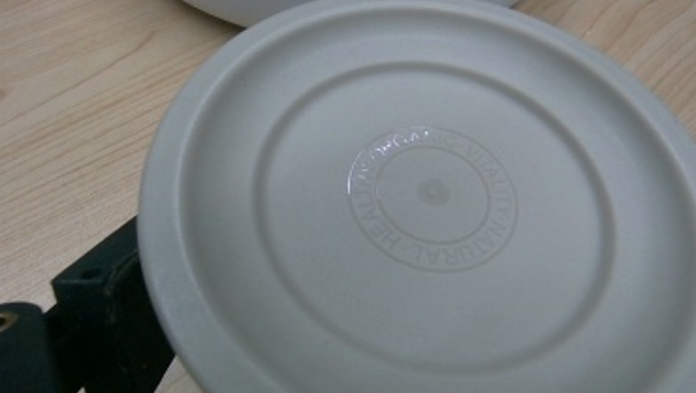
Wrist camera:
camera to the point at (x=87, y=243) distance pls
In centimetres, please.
13.8
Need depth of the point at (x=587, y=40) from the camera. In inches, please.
8.3
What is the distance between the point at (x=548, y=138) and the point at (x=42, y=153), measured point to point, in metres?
0.172
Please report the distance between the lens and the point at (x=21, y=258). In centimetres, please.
13.4
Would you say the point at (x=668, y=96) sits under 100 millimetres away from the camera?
no
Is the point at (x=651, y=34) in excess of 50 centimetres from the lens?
no
